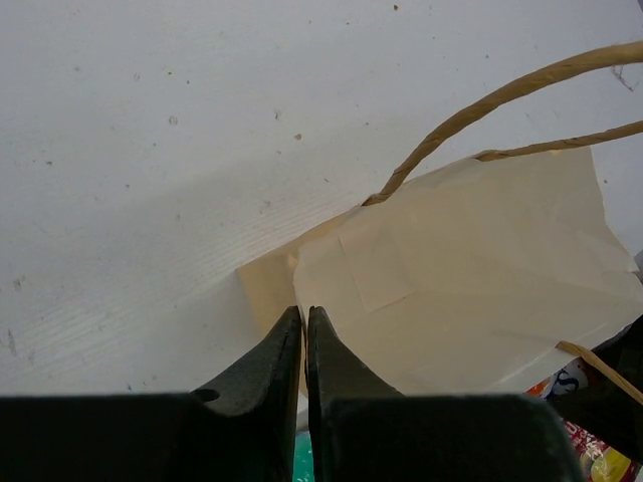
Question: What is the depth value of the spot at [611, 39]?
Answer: Roughly 0.497 meters from the viewpoint.

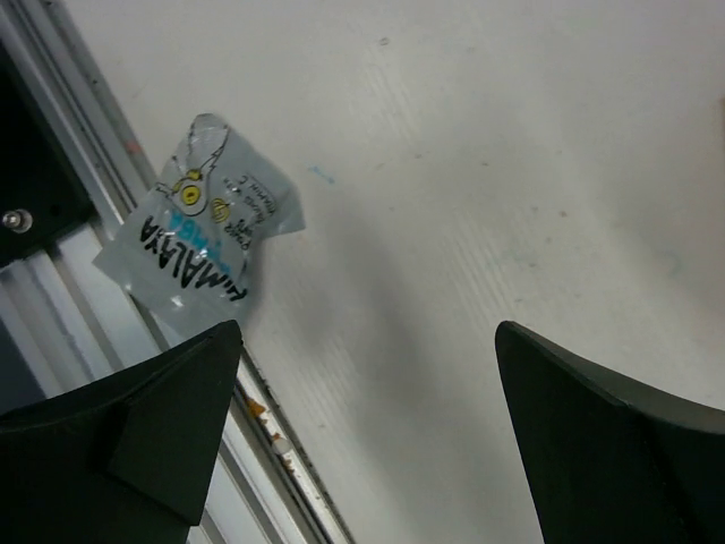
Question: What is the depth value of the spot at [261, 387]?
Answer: Roughly 0.245 meters from the viewpoint.

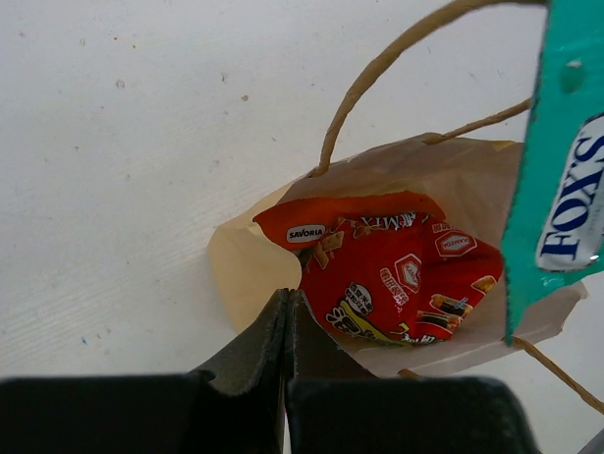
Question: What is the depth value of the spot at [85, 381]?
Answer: Roughly 0.034 meters from the viewpoint.

